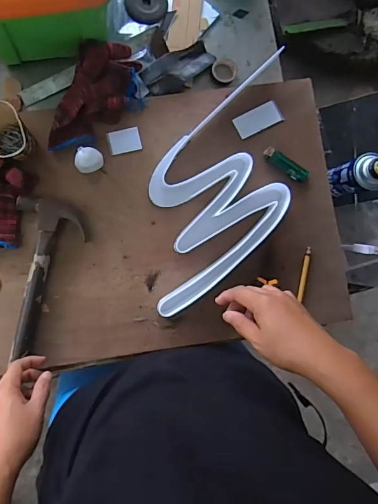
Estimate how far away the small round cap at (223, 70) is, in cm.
71.1
